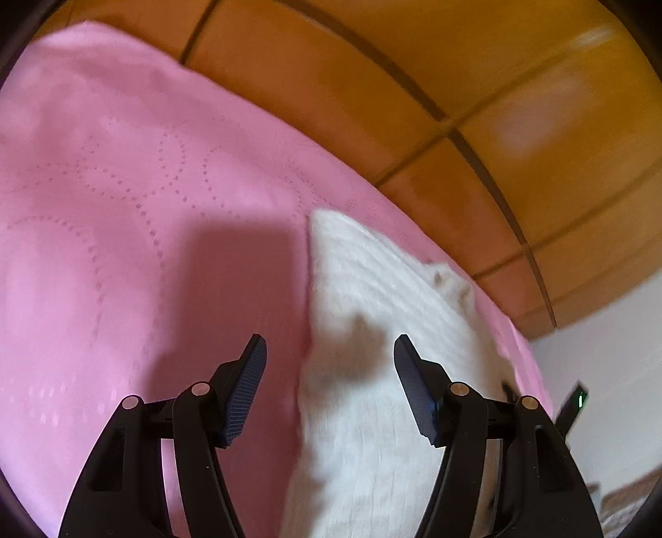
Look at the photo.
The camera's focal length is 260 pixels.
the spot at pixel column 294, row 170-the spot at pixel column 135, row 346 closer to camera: The spot at pixel column 135, row 346
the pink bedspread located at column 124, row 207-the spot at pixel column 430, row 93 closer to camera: The pink bedspread located at column 124, row 207
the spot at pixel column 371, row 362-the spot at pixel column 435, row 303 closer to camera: The spot at pixel column 371, row 362
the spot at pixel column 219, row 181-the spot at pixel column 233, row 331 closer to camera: The spot at pixel column 233, row 331
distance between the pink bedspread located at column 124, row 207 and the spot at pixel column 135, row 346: 85 mm
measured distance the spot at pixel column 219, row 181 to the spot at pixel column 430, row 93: 316 mm
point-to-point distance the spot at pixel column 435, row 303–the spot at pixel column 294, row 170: 213 mm
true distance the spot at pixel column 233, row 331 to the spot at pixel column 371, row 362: 102 mm
